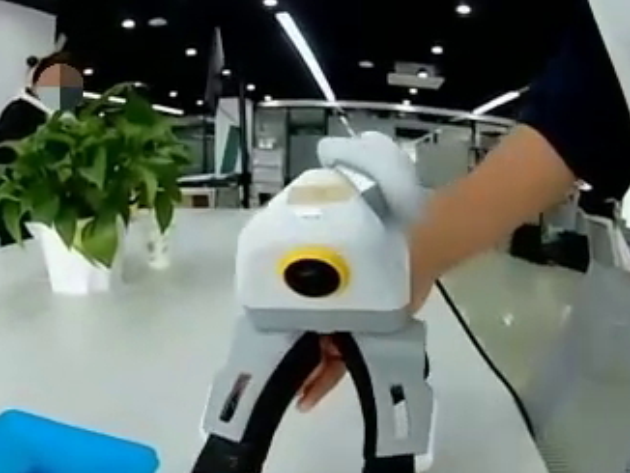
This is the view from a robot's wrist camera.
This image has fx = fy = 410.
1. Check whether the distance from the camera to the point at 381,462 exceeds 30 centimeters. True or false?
False.
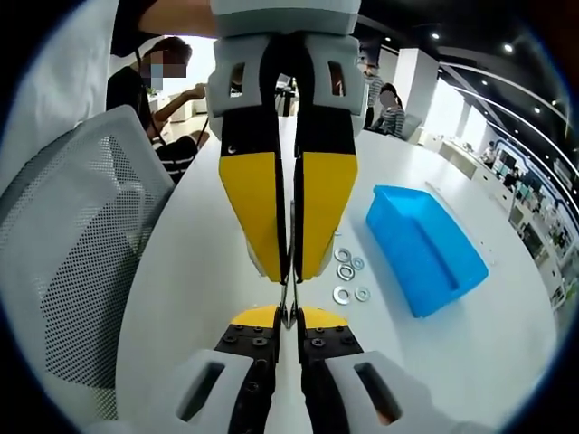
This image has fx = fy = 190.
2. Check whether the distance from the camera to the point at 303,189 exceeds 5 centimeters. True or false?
True.
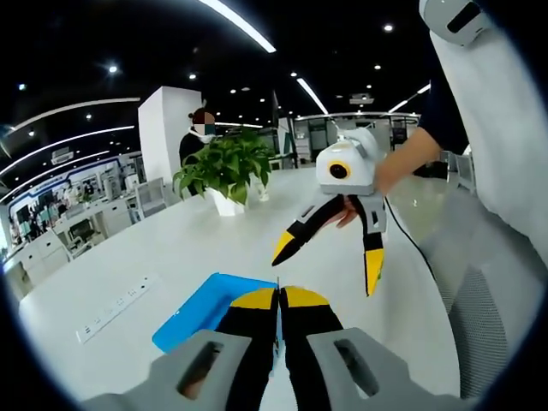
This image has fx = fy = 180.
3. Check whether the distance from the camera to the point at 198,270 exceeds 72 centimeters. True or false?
False.
